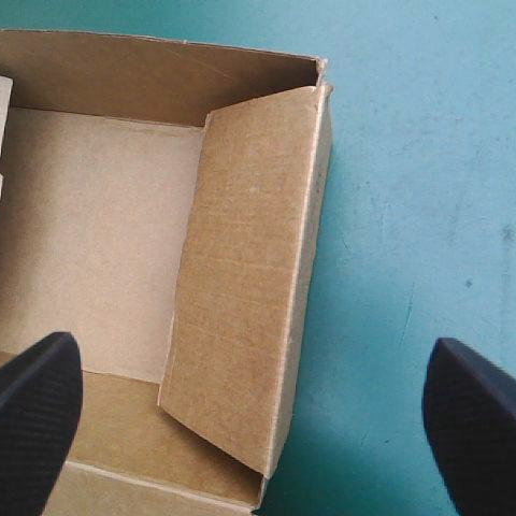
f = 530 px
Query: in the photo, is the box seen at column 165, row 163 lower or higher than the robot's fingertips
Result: Higher.
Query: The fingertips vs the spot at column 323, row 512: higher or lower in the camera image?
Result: Higher.
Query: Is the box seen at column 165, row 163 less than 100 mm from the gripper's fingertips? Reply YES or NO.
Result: NO.
